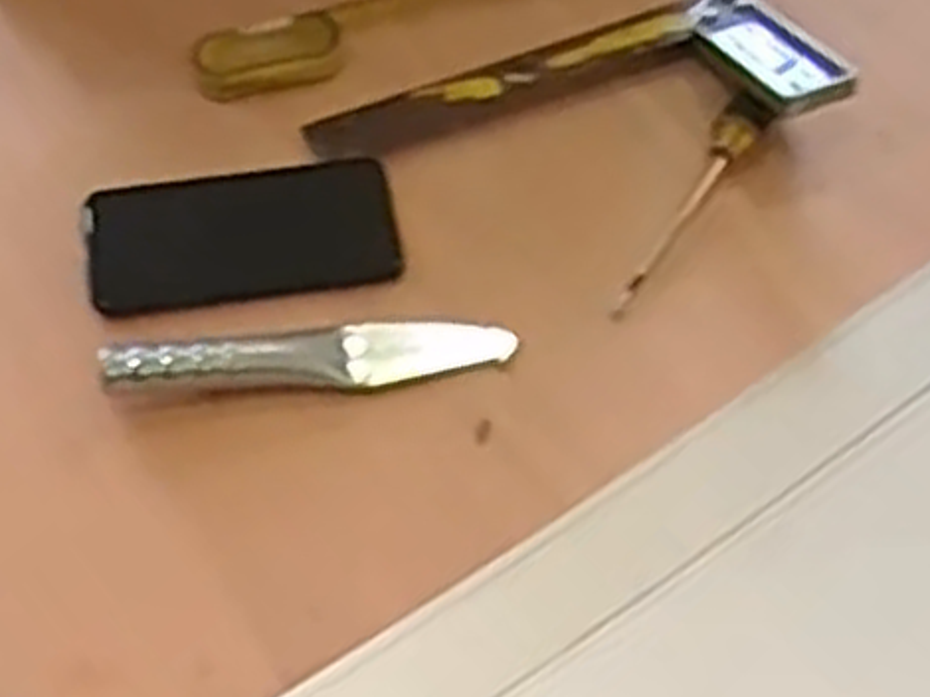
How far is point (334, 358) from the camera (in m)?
0.702
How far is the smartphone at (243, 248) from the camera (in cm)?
76.6
